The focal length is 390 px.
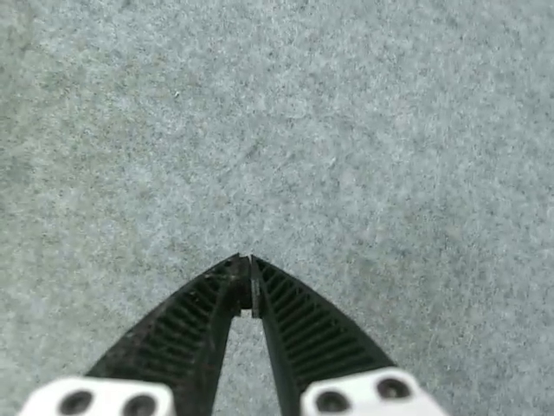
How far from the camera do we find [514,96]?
288mm

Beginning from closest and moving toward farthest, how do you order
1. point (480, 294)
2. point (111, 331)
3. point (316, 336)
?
1. point (316, 336)
2. point (111, 331)
3. point (480, 294)

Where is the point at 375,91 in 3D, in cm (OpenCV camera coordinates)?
(7.1, -7.6, 27.0)

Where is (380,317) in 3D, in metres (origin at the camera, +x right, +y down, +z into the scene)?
(0.068, 0.072, 0.249)

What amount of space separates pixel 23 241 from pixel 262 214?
0.443ft

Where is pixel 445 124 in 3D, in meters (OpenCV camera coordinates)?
(0.121, -0.055, 0.276)

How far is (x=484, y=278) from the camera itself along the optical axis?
0.870 ft

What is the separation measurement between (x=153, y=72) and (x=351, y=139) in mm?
133

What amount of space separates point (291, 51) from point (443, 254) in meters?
0.169

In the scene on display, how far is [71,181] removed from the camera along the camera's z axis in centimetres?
22.7

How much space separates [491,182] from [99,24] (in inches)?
10.94

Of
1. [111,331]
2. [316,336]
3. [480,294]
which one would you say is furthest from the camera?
[480,294]

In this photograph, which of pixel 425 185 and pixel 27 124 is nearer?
pixel 27 124

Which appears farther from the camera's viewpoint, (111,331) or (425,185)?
(425,185)

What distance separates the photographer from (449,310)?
25.8cm

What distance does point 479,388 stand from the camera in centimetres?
25.4

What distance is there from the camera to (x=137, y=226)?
23.0 cm

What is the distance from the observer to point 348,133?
0.262 m

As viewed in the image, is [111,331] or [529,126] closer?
[111,331]

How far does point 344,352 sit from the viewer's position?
3.50 inches

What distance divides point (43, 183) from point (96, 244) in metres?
0.046

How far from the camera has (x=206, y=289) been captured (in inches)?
4.47

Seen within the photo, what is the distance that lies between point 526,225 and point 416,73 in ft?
0.431
